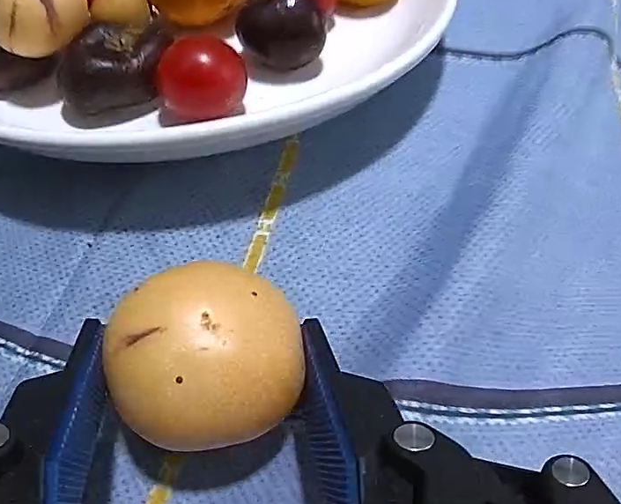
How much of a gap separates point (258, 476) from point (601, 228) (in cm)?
13.8

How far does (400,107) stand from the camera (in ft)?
0.670

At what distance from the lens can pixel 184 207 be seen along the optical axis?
0.568ft

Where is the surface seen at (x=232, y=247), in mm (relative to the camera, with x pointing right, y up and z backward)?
(-24, 1, -166)

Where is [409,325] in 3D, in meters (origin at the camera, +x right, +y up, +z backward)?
(0.028, -0.021, -0.150)

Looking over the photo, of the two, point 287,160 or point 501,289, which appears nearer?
point 501,289

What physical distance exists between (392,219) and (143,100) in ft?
0.313

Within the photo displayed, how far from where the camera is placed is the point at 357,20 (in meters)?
0.223

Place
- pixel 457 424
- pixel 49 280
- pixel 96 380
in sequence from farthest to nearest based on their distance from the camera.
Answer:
pixel 49 280
pixel 457 424
pixel 96 380

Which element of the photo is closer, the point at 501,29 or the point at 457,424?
the point at 457,424

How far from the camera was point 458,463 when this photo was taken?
7.9cm

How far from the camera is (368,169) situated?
7.29 inches

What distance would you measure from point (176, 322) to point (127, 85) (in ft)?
0.338

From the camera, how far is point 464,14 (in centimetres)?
24.7

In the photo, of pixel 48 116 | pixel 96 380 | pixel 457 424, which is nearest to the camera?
pixel 96 380

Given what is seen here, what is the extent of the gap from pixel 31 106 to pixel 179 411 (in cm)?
14.7

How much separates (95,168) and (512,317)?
14.8 centimetres

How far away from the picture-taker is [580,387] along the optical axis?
0.139m

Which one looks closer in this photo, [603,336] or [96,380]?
[96,380]

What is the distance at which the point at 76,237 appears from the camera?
6.48 inches

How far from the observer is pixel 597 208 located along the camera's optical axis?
178mm

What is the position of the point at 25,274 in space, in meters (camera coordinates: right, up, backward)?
(-0.089, -0.009, -0.155)

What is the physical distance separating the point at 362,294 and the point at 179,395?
0.069m
